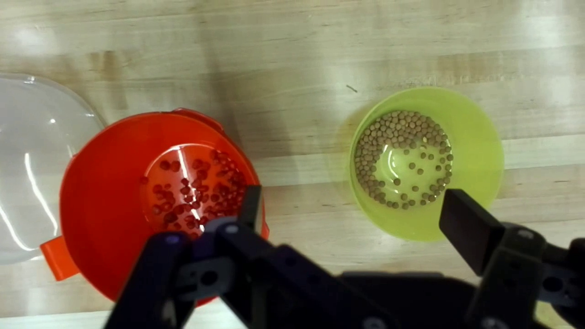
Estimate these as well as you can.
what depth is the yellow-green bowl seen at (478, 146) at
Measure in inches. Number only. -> 11
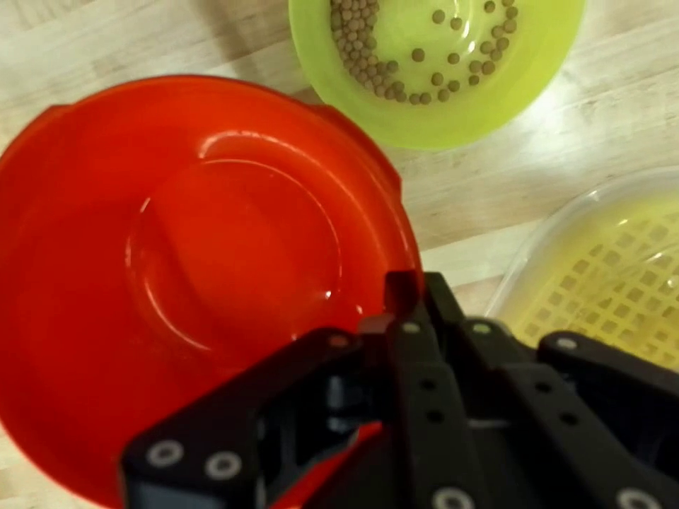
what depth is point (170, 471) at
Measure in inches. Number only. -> 3
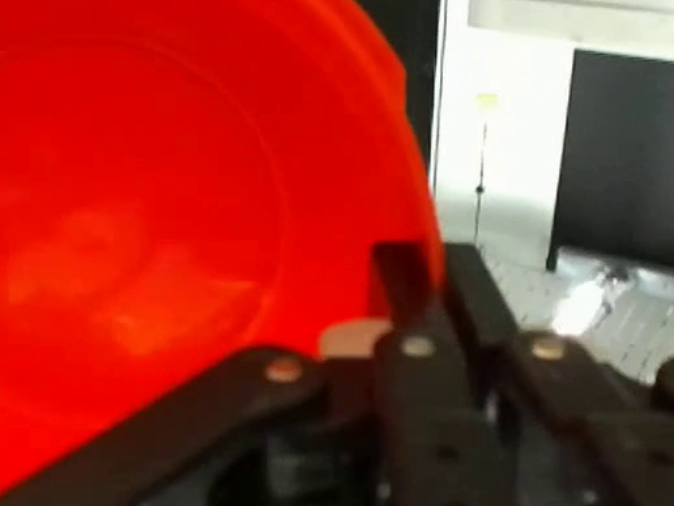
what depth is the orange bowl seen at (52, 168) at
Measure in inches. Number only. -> 8
